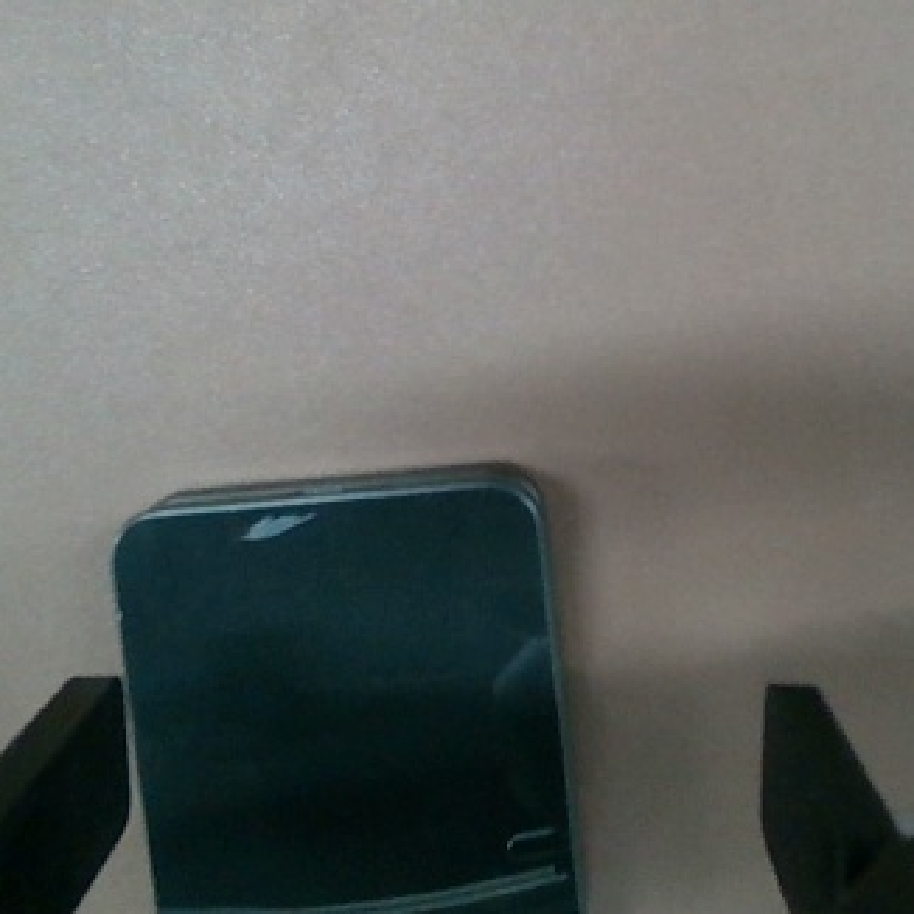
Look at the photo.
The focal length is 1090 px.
1. In this image, is the phone less than 0.012 meters from the tips of the fingers? (Y/N)
N
